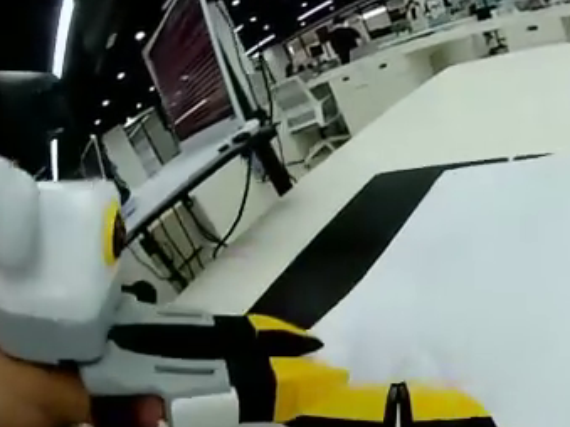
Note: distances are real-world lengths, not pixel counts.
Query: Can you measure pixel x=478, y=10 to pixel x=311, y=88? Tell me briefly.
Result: Roughly 3.217m in a straight line.
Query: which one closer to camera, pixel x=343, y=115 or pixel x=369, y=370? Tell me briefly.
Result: The nearer one is pixel x=369, y=370.
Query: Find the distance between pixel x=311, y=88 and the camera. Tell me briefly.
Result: Maybe 3.188m.
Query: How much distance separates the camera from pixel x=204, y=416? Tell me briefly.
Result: Approximately 0.132m.
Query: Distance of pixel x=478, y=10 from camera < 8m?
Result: Yes.
